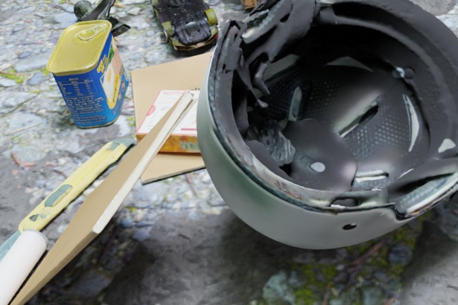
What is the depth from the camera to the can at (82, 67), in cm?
78.4
